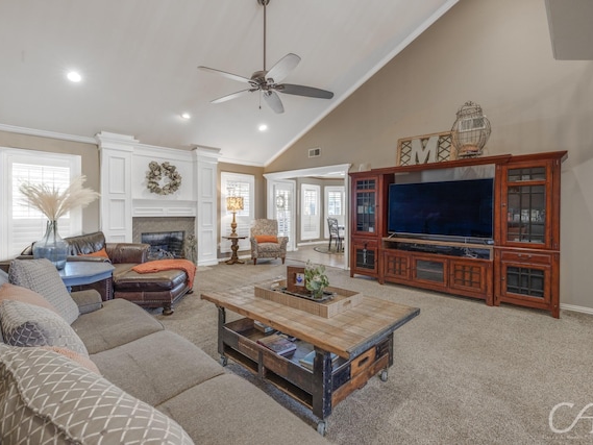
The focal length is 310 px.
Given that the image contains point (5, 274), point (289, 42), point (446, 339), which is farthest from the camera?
point (289, 42)

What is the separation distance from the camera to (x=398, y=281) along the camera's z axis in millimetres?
4836

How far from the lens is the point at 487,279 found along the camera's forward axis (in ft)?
13.1

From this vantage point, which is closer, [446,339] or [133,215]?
[446,339]

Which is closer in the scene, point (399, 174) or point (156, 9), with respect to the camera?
point (156, 9)

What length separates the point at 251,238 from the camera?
674 centimetres

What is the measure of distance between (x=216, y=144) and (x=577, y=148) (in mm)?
5733

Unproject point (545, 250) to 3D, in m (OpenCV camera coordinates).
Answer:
(2.86, 0.32, 3.61)

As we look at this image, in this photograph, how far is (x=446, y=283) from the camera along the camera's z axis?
4.35 m

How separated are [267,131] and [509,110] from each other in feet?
13.7

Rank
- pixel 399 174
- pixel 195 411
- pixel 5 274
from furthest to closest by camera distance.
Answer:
1. pixel 399 174
2. pixel 5 274
3. pixel 195 411

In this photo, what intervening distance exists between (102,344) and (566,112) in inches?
208

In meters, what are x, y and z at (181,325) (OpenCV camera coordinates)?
(-1.19, 1.07, 3.14)

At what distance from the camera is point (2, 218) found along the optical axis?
435 cm

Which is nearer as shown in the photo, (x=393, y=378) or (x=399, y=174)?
(x=393, y=378)

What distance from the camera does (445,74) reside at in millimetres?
4766

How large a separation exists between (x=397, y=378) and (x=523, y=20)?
15.6ft

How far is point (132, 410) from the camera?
0.56 m

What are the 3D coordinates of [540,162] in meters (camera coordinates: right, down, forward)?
(2.81, -0.70, 3.63)

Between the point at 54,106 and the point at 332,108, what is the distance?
472 centimetres

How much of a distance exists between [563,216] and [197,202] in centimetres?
593

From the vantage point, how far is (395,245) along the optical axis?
5.05 metres

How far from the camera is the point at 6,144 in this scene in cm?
442
